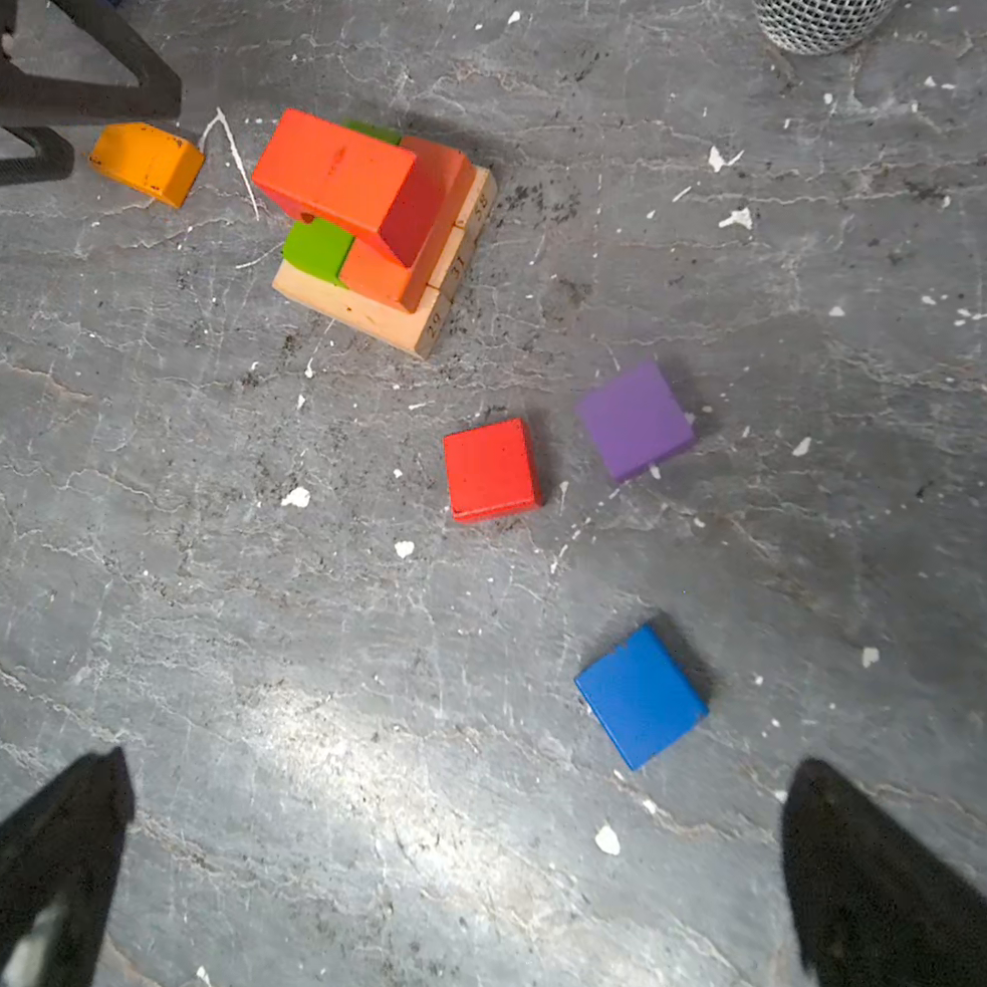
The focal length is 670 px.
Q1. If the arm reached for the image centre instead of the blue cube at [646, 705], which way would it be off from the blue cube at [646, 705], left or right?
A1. Left

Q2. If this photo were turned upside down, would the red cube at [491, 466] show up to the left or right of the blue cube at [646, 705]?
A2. Right

